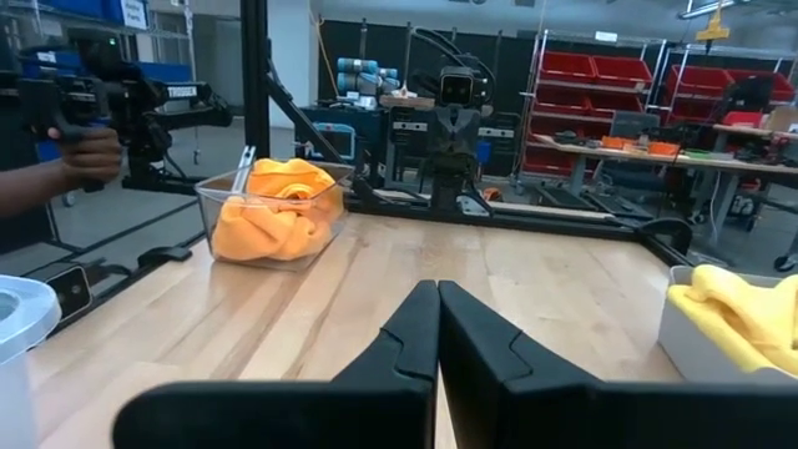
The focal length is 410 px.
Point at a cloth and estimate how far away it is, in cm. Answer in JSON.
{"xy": [741, 312], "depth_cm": 32.3}
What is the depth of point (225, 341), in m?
0.375
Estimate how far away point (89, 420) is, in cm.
27.9
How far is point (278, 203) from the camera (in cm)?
50.7
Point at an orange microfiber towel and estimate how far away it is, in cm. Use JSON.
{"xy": [276, 222], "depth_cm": 50.4}
